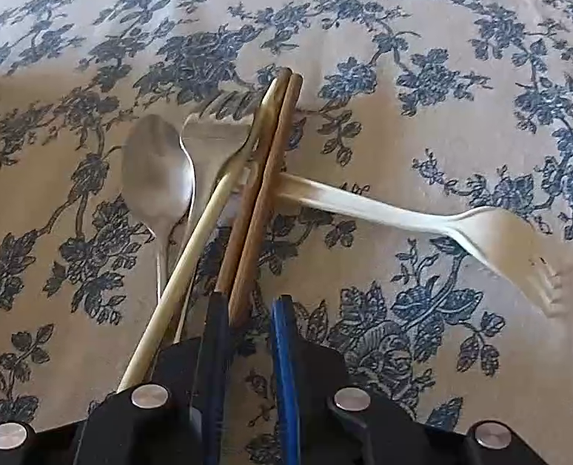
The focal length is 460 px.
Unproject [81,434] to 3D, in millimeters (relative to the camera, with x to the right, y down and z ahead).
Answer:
(-37, 38, 72)

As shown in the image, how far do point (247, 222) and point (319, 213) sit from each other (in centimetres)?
2.7

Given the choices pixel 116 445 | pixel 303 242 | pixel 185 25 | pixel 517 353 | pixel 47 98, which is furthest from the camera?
pixel 185 25

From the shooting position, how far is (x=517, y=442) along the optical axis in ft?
0.227

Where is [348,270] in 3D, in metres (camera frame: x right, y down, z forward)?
(0.021, 0.013, 0.150)

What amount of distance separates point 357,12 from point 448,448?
231mm

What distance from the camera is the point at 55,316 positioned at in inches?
5.71

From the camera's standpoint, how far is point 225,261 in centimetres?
14.7

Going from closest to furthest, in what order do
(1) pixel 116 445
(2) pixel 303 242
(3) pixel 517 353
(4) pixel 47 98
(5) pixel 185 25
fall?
1. (1) pixel 116 445
2. (3) pixel 517 353
3. (2) pixel 303 242
4. (4) pixel 47 98
5. (5) pixel 185 25

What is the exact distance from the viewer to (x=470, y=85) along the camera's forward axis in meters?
0.198

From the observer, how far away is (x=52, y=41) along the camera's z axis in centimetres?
24.5

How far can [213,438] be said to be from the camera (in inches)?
2.94

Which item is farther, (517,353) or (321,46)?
(321,46)

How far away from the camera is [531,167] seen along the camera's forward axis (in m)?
0.171

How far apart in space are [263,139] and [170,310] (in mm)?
72

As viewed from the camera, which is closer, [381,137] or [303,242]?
[303,242]

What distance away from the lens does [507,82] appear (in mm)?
200

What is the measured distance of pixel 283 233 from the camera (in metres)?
0.160

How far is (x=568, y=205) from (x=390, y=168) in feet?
0.252

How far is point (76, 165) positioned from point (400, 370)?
0.503 feet

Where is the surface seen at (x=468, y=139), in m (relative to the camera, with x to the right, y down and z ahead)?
(0.078, -0.038, 0.180)

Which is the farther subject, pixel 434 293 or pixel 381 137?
pixel 381 137

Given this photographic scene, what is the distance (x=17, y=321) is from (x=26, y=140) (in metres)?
0.099
